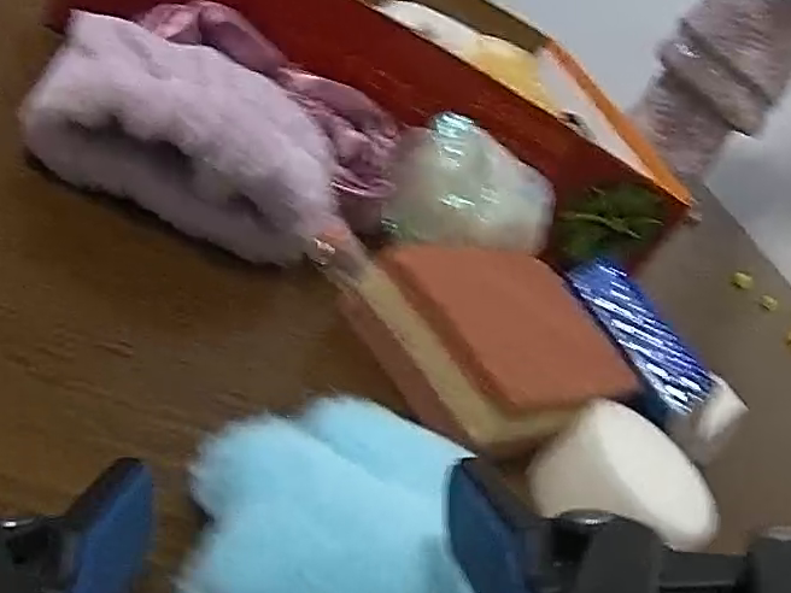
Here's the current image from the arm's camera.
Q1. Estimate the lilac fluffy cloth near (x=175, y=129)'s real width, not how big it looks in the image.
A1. 5.7 cm

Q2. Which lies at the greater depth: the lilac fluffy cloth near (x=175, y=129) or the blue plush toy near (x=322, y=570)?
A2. the lilac fluffy cloth

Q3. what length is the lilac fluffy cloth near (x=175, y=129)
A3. 9.8 cm

